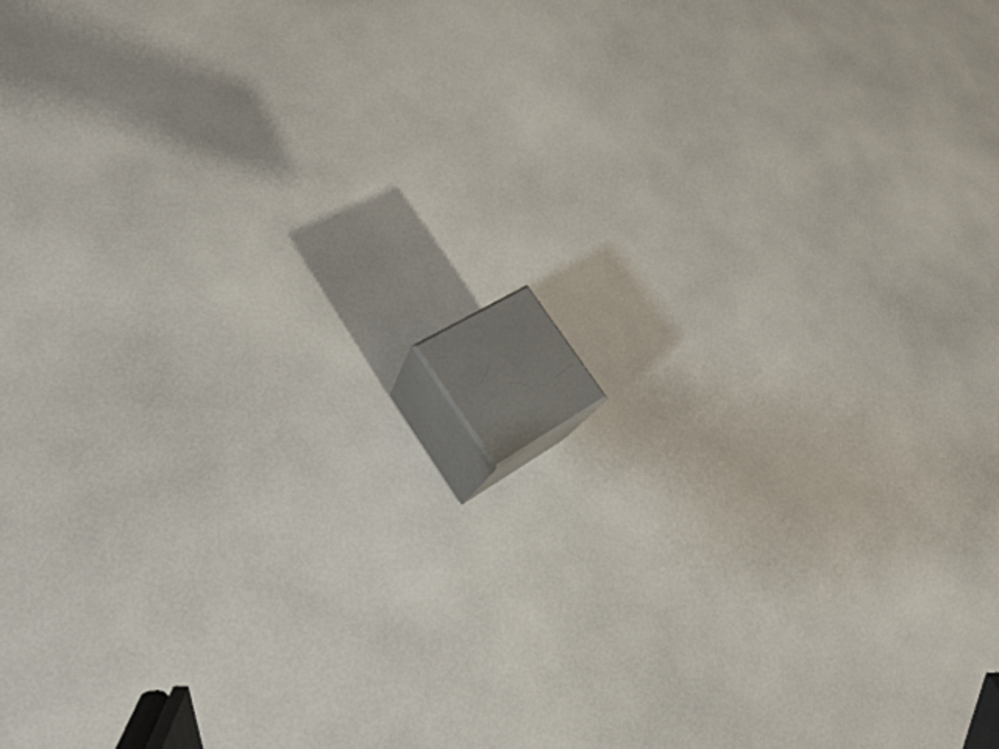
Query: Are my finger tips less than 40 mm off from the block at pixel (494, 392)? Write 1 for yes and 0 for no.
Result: 0
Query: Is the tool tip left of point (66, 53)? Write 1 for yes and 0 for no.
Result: 0
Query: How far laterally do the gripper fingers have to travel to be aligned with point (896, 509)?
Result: It's 11.0 cm to the right.
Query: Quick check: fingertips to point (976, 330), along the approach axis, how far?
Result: 19.0 cm or so.
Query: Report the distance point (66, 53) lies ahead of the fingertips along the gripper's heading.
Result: 17.6 cm.
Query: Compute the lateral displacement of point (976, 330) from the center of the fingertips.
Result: That's 15.4 cm to the right.
